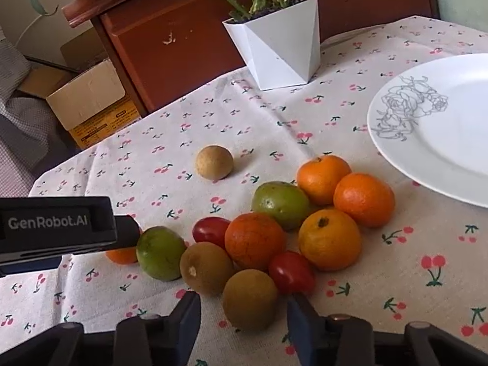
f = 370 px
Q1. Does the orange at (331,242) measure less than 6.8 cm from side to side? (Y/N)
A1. Y.

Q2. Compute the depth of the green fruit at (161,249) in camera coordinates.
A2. ~20.2 cm.

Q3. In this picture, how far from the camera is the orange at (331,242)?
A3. ~16.8 cm.

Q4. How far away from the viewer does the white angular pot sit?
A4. ~33.7 cm.

